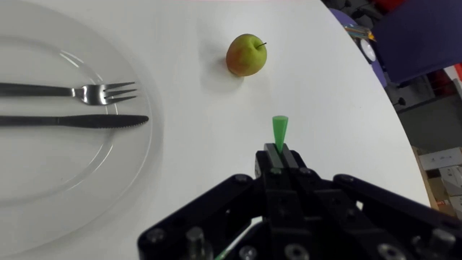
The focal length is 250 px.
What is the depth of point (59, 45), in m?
0.282
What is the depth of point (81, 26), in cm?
29.5
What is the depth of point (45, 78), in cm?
26.8
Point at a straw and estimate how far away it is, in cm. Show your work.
Pixel: (279, 128)
Edges: (280, 115), (280, 152)
Size in pixels = 152 - 115 = 37 px
Real size ~ 2.3 cm
Depth = focal length * real size / size in pixels = 250 * 2.3 / 37 = 15.5 cm
